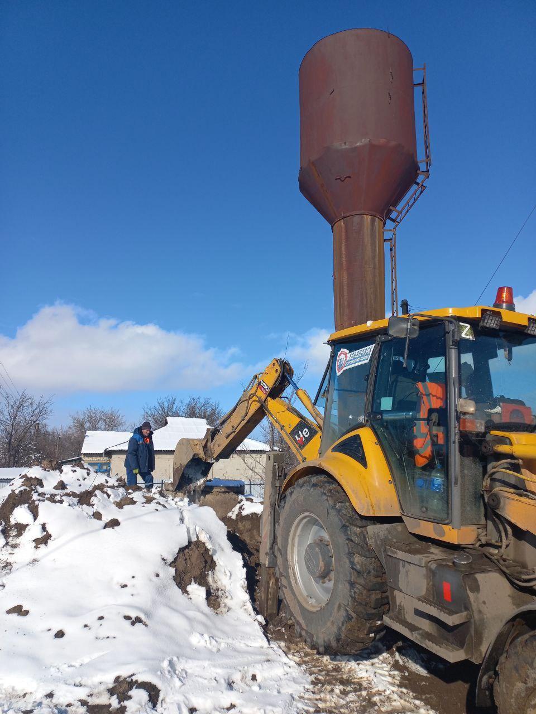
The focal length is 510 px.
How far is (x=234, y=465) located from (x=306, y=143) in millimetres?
25612

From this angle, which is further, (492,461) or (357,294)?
(357,294)

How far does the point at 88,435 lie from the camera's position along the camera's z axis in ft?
115

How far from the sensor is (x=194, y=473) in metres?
8.51

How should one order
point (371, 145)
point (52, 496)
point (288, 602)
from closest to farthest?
point (288, 602) < point (52, 496) < point (371, 145)

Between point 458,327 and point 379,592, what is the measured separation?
6.36 feet

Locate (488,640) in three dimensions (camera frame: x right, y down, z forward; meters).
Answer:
(1.23, 1.59, 2.85)

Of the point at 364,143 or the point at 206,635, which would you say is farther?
the point at 364,143

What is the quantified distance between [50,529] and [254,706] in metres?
3.07

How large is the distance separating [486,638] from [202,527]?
3.62 meters

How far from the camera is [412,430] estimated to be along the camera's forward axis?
369cm

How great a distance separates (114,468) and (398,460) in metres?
29.7

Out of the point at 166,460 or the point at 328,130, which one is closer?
the point at 328,130

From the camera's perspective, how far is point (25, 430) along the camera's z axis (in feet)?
97.3

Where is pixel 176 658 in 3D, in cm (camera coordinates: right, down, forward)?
(-71, 234, 394)

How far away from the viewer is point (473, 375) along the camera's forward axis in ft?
11.7

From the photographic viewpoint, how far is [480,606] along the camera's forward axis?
2869 millimetres

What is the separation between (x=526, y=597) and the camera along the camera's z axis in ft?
9.52

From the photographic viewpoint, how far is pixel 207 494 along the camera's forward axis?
8242 millimetres

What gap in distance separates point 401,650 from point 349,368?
8.20 feet

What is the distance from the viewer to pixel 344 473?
3.98 meters

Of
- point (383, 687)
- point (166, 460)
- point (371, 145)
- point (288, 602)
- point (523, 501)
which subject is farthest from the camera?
point (166, 460)

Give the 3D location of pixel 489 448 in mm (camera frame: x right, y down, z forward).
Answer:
(1418, 583, 3248)
